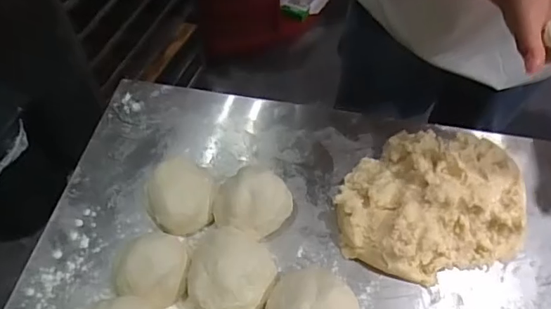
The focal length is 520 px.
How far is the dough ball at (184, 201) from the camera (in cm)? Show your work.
Edge pixels: (179, 156), (179, 236)
Physical size ≈ 9.5 cm
Apparent size = 236 − 156 = 80 px
Distance = focal length × physical size ÷ apparent size = 520 × 9.5 ÷ 80 = 61.8 cm
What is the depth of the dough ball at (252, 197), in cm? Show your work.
Edge pixels: (213, 202), (293, 202)
Physical size ≈ 9.5 cm
Apparent size = 293 − 213 = 80 px
Distance = focal length × physical size ÷ apparent size = 520 × 9.5 ÷ 80 = 61.8 cm
